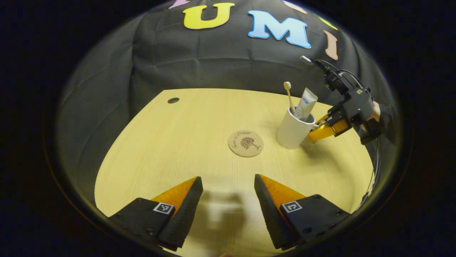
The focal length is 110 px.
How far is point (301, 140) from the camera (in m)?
0.262
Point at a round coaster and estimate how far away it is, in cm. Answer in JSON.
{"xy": [244, 140], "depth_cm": 30.8}
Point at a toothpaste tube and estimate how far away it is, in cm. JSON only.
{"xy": [307, 101], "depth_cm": 18.5}
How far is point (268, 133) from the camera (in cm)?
33.7
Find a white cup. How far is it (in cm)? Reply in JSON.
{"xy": [293, 130], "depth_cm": 24.4}
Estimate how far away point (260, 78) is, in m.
0.567
